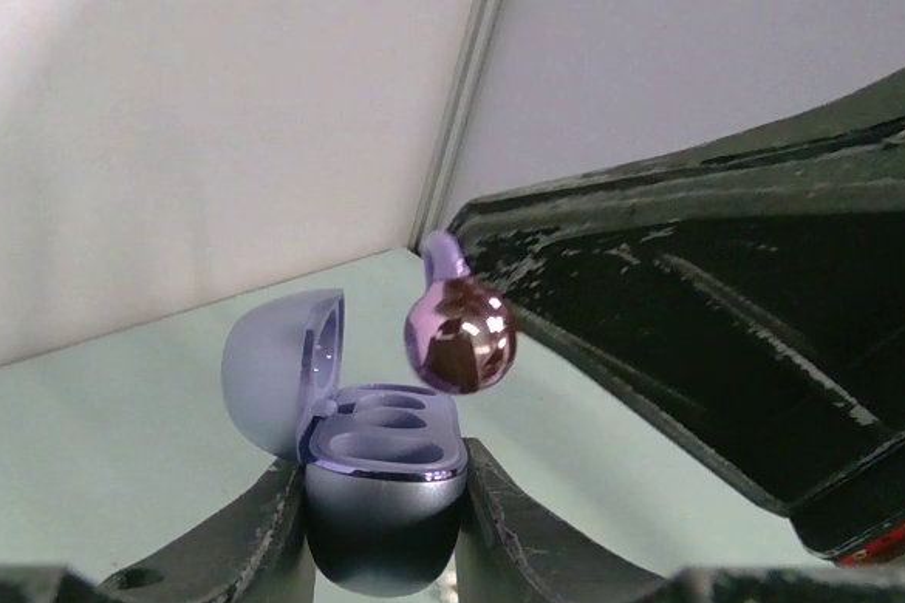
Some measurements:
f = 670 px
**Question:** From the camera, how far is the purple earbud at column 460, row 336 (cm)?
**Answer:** 10.3

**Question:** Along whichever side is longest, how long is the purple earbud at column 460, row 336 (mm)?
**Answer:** 23

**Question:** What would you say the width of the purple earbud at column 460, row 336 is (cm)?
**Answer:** 1.6

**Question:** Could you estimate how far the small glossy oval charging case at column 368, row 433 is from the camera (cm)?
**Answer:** 11.2

